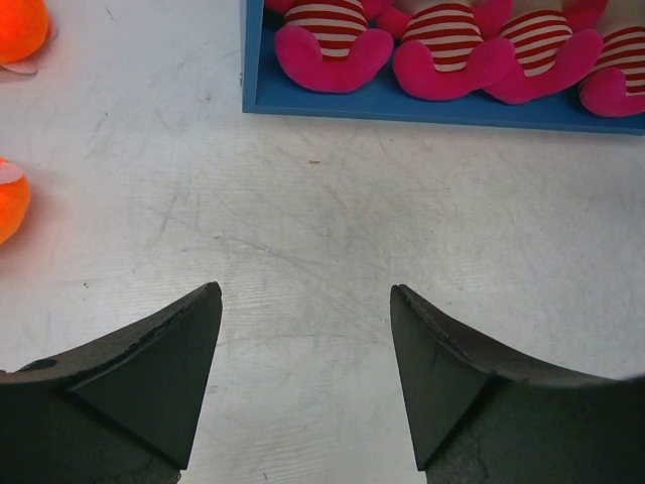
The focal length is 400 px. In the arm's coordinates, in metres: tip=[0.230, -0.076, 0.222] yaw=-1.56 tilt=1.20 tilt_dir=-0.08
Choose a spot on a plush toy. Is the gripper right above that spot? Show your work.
Plush toy: at (328, 47)
Going straight down, the gripper lands at: (265, 335)
Gap right in the image ≈ 0.038 m
Gap up in the image ≈ 0.250 m
Image right, in the arm's axes = (cos(yaw), sin(yaw)) = (cos(-1.56), sin(-1.56)) = (0.011, -1.000)
Image up, in the arm's axes = (-sin(yaw), cos(yaw)) = (1.000, 0.011)
Move = gap right × image right + gap up × image up = 0.038 × (0.011, -1.000) + 0.250 × (1.000, 0.011) = (0.250, -0.035) m
Goal = tip + move = (0.230, -0.076) + (0.250, -0.035) = (0.480, -0.111) m
Distance to move = √(0.250² + (-0.035)²) = 0.252 m
Lined up (within 0.02 m)? 0.252 ≥ 0.02, so no
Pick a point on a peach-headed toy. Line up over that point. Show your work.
Peach-headed toy: at (27, 27)
Going straight down, the gripper lands at: (265, 335)
Gap right in the image ≈ -0.219 m
Gap up in the image ≈ 0.247 m
Image right, in the arm's axes = (cos(yaw), sin(yaw)) = (cos(-1.56), sin(-1.56)) = (0.011, -1.000)
Image up, in the arm's axes = (-sin(yaw), cos(yaw)) = (1.000, 0.011)
Move = gap right × image right + gap up × image up = -0.219 × (0.011, -1.000) + 0.247 × (1.000, 0.011) = (0.245, 0.222) m
Goal = tip + move = (0.230, -0.076) + (0.245, 0.222) = (0.475, 0.146) m
Distance to move = √(0.245² + 0.222²) = 0.331 m
Lined up already (within 0.02 m)? 0.331 ≥ 0.02, so no
